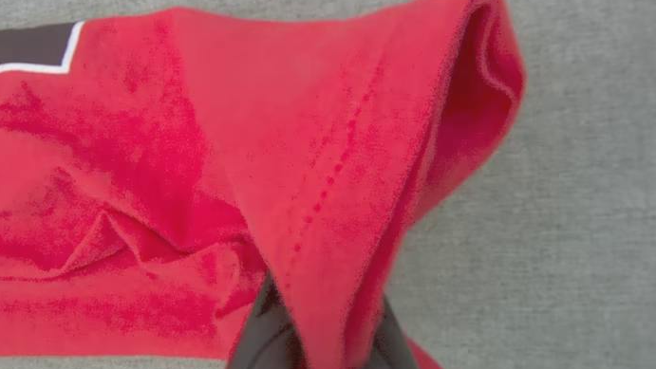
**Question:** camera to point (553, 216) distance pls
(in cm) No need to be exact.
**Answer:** 15 cm

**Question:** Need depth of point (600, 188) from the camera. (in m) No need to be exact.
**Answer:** 0.14 m

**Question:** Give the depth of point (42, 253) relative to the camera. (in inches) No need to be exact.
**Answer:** 7 in

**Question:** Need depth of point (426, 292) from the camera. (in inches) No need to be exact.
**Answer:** 6 in

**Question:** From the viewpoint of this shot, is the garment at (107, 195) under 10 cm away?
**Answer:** no

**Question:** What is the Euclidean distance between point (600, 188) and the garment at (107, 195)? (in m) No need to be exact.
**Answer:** 0.16 m

